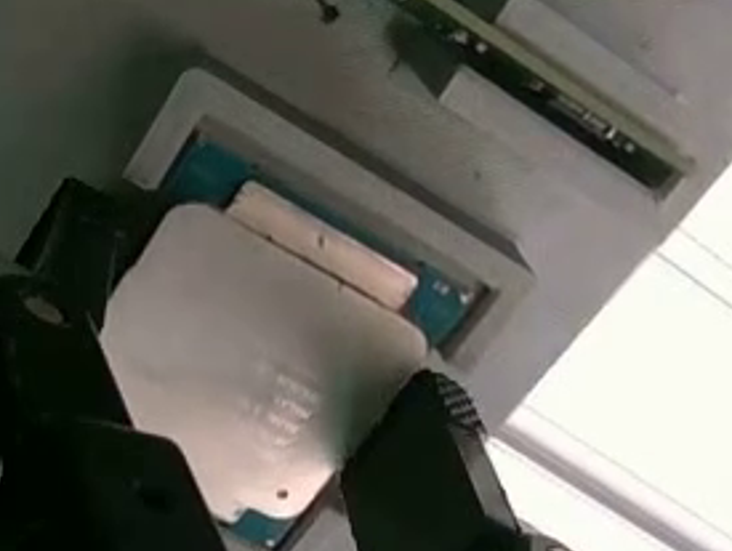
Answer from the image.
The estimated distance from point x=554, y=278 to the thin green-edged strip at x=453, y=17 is 6 cm.
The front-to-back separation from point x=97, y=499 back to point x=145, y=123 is 7 cm.
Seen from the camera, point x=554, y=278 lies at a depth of 17 cm.
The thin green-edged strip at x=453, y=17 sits 12 cm from the camera.
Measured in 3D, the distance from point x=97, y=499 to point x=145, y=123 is 8 cm.
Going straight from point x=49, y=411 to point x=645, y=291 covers 11 cm.
